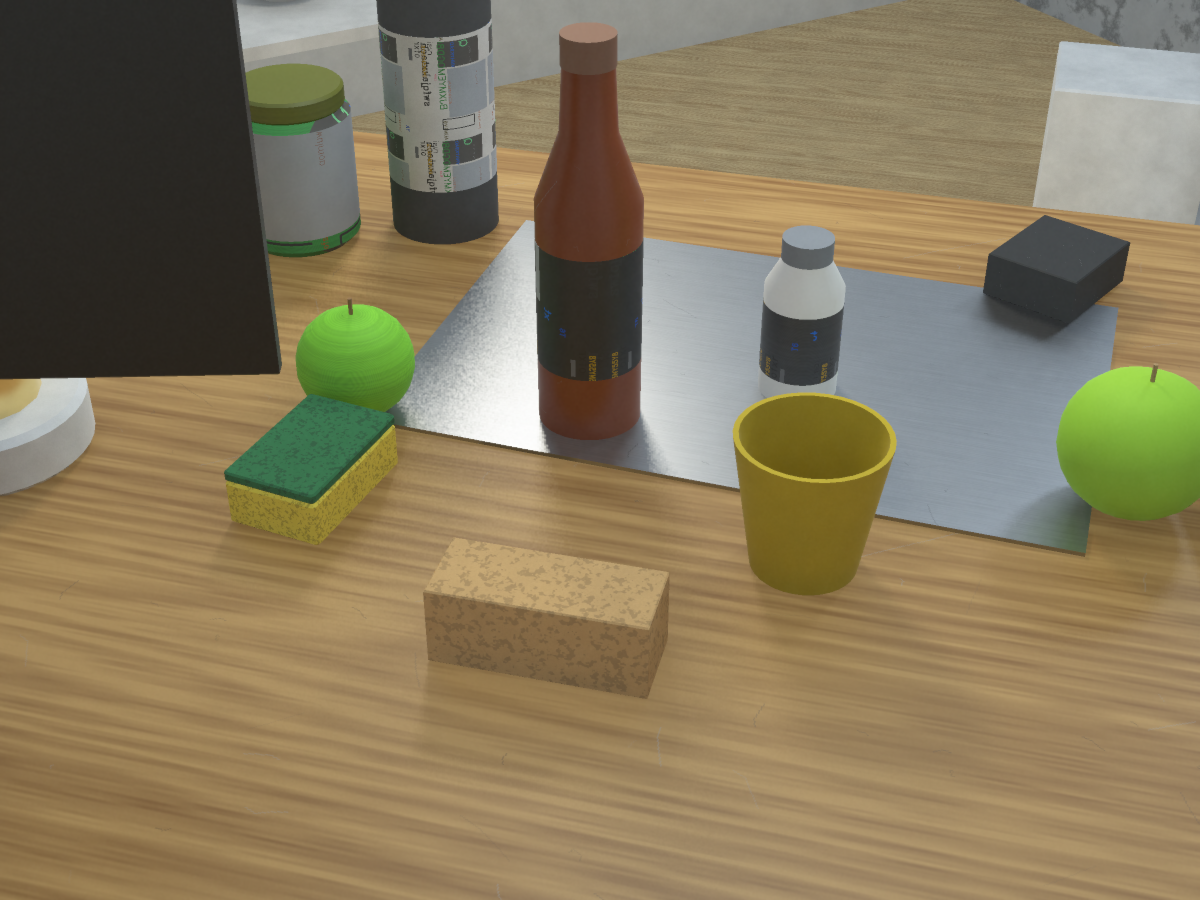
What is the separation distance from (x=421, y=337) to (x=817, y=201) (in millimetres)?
339

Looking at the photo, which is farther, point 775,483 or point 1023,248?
point 1023,248

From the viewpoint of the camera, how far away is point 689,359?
3.344 feet

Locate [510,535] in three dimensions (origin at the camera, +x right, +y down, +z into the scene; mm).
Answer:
(-48, 46, 874)

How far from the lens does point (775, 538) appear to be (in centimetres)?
81.2

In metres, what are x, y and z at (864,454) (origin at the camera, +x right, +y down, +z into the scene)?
(0.135, 0.002, 0.838)

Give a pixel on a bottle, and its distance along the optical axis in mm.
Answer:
(802, 316), 940 mm

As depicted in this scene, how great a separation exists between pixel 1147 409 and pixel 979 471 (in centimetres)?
11.1

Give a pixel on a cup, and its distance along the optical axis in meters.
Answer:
[806, 513], 0.793 meters

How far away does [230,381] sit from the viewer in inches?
39.46

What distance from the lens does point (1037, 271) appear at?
1.054 m

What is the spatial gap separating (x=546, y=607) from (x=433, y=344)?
0.321 metres

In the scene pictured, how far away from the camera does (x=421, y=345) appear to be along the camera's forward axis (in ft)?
3.406

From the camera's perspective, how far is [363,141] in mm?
1301

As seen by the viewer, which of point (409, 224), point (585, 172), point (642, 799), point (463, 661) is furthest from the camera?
point (409, 224)

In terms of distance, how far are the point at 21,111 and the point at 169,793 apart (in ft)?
0.972

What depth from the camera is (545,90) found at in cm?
353.1

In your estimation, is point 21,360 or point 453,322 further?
point 453,322

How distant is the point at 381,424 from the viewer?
35.49 inches
